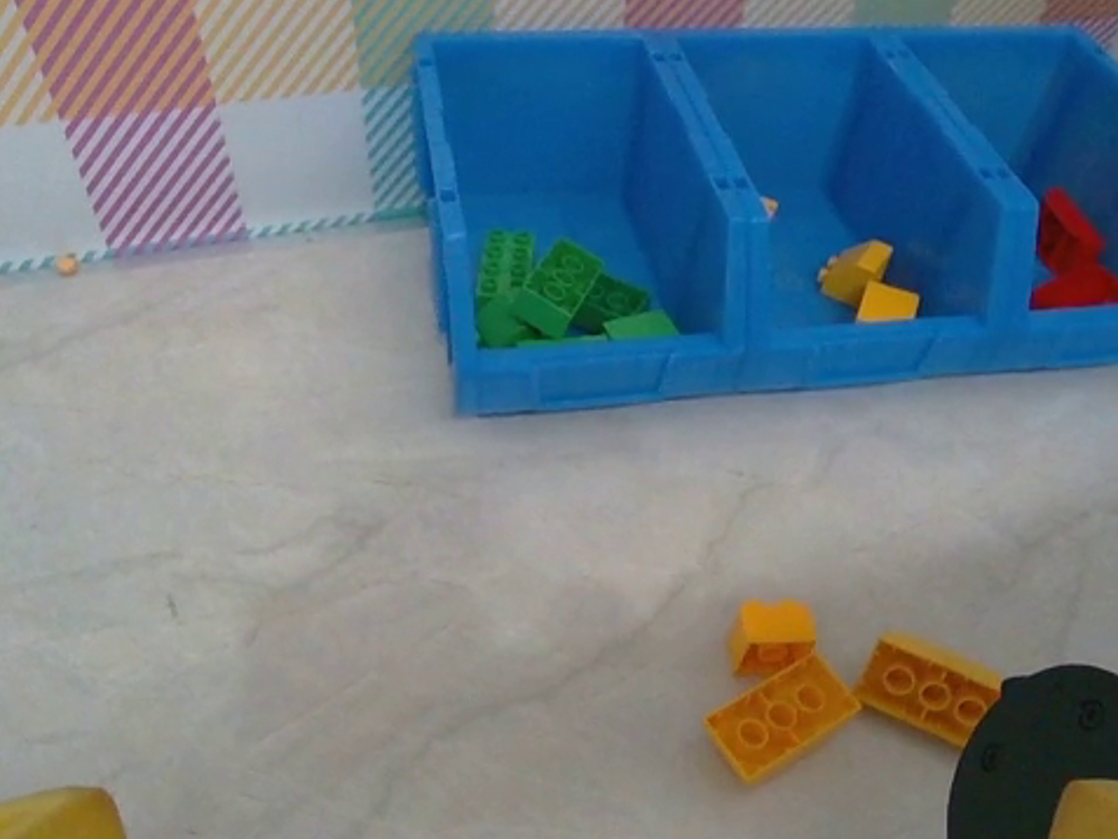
Suppose an object were set at the exact midpoint of the green lego seen at (x=655, y=322) and the red block seen at (x=1072, y=240). Would it show up right of the green lego seen at (x=655, y=322) in the image?

yes

In a NumPy image array indexed as img[row, col] with row 0 at the top, is the row index of the yellow-orange studded plastic brick seen at (x=781, y=718) smaller than that of the green lego seen at (x=655, y=322)?

no

Which way does the yellow-orange studded plastic brick seen at (x=781, y=718) slide in the picture if it's pulled toward the red block seen at (x=1072, y=240), left or right?

right

If you guide a person facing the camera toward the yellow-orange studded plastic brick seen at (x=781, y=718) by clock directions, with 12 straight ahead, is it closer to 9 o'clock or 3 o'clock?

9 o'clock

Viewed upside down, would the red block seen at (x=1072, y=240) look higher in the photo than the yellow-orange studded plastic brick seen at (x=781, y=718)?

no

